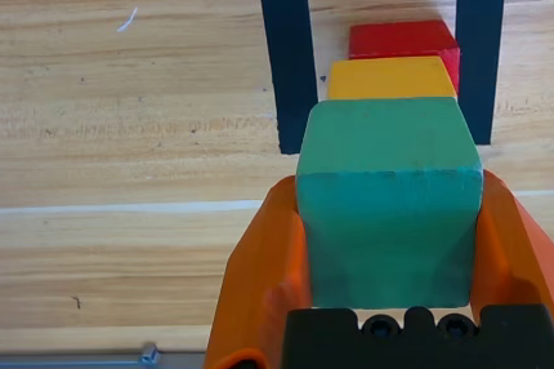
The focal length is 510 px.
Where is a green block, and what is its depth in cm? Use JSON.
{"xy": [389, 170], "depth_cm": 11.0}
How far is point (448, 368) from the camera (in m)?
0.07
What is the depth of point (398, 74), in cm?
16.4
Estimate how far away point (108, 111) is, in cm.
24.0
